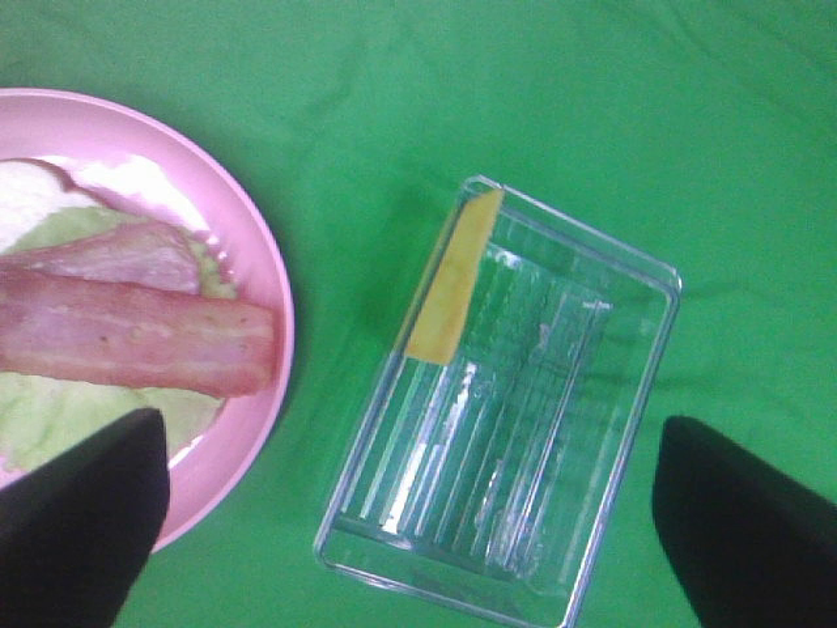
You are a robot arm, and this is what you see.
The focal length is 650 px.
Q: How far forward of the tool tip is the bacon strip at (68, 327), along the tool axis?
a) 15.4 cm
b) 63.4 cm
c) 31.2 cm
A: a)
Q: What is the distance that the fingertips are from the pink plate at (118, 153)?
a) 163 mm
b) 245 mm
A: b)
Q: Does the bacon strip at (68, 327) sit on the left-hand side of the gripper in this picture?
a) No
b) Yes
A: b)
